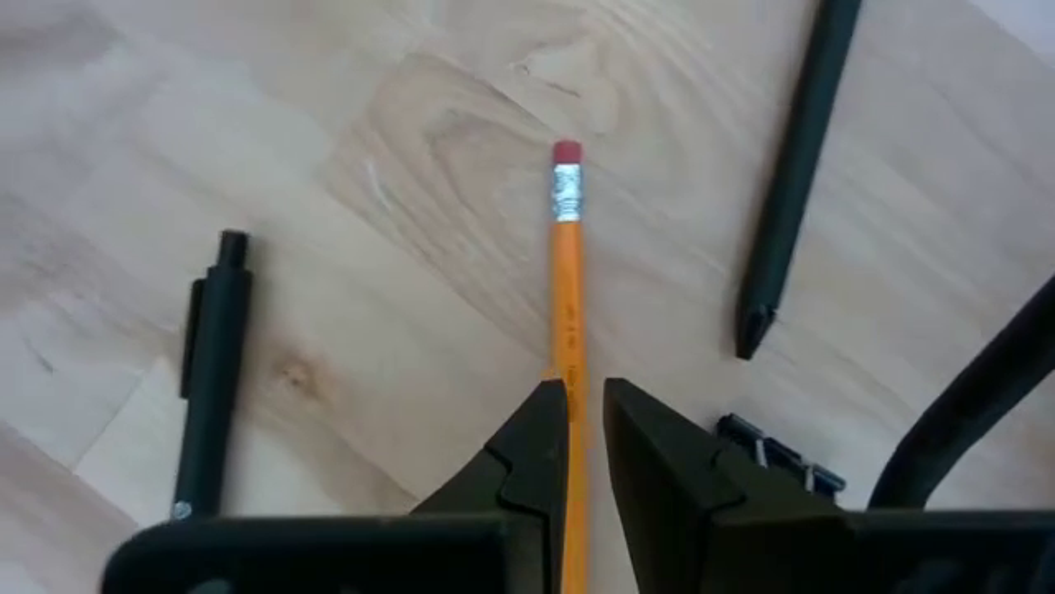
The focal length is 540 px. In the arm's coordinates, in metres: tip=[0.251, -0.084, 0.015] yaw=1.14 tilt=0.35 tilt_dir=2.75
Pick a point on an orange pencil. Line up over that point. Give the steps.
Orange pencil: pixel (569, 337)
Where the gripper would land: (574, 379)
Gap right in the image ≈ -0.001 m
Gap up in the image ≈ 0.010 m
Image right, in the arm's axes = (cos(yaw), sin(yaw)) = (cos(1.14), sin(1.14)) = (0.418, 0.909)
Image up, in the arm's axes = (-sin(yaw), cos(yaw)) = (-0.909, 0.418)
Move = gap right * image right + gap up * image up = -0.001 * (0.418, 0.909) + 0.010 * (-0.909, 0.418) = (-0.010, 0.003) m
New position = tip + move = (0.251, -0.084) + (-0.010, 0.003) = (0.241, -0.081) m
Distance to move = sqrt((-0.010)^2 + 0.003^2) = 0.010 m
Already lined up (within 0.02 m)? 0.010 < 0.02, so yes
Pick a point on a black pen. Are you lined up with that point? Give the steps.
Black pen: pixel (800, 179)
Where the gripper would land: (574, 379)
Gap right in the image ≈ 0.055 m
Gap up in the image ≈ 0.048 m
Image right, in the arm's axes = (cos(yaw), sin(yaw)) = (cos(1.14), sin(1.14)) = (0.418, 0.909)
Image up, in the arm's axes = (-sin(yaw), cos(yaw)) = (-0.909, 0.418)
Move = gap right * image right + gap up * image up = 0.055 * (0.418, 0.909) + 0.048 * (-0.909, 0.418) = (-0.021, 0.070) m
New position = tip + move = (0.251, -0.084) + (-0.021, 0.070) = (0.230, -0.014) m
Distance to move = sqrt((-0.021)^2 + 0.070^2) = 0.073 m
Lined up (within 0.02 m)? 0.073 >= 0.02, so no
